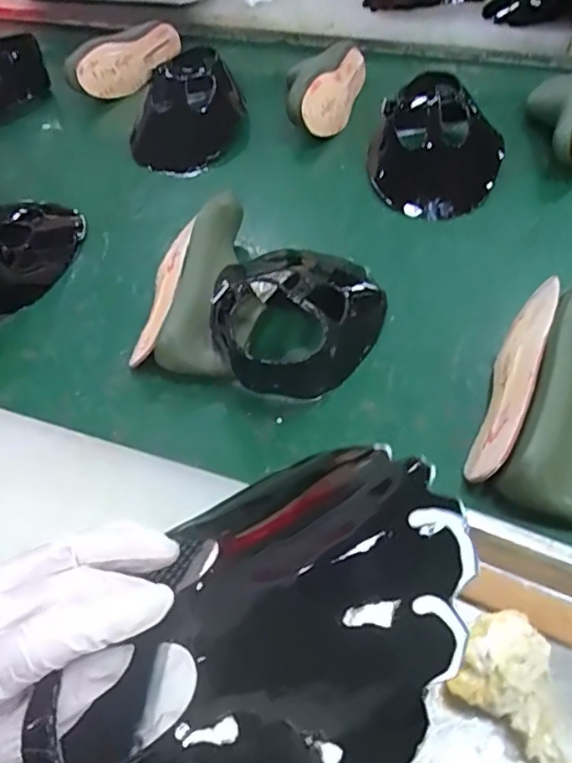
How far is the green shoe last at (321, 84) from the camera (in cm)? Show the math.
Endpoints: (331, 45), (331, 137)
Actual size ≈ 12.8 cm
Size in the image = 137 − 45 = 92 px
Focal length ≈ 590 px
Depth = focal length × actual size / size in the image = 590 × 12.8 / 92 = 82.1 cm
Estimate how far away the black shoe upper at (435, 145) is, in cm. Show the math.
Endpoints: (435, 71), (435, 221)
Actual size ≈ 18.0 cm
Size in the image = 221 − 71 = 150 px
Depth = focal length × actual size / size in the image = 590 × 18.0 / 150 = 70.8 cm
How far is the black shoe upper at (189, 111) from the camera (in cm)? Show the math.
Endpoints: (190, 48), (189, 175)
Actual size ≈ 17.4 cm
Size in the image = √((190 − 189)² + (175 − 48)²) = 127 px
Depth = focal length × actual size / size in the image = 590 × 17.4 / 127 = 80.8 cm
